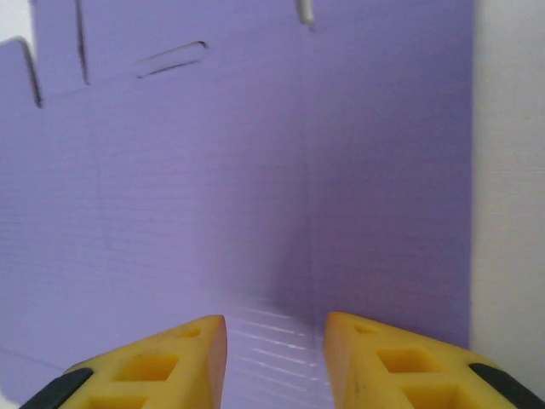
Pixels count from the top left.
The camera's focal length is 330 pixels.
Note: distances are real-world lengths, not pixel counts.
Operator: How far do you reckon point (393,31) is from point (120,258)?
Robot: Roughly 5.2 inches.
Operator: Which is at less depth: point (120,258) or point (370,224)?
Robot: Point (370,224) sits closer.
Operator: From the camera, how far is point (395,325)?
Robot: Close to 3.3 inches.
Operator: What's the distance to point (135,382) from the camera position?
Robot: Looks like 2.4 inches.
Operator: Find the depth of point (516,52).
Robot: 2.6 inches or so.
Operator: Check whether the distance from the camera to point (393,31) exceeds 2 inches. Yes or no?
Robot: yes
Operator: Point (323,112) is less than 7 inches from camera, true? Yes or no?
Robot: yes
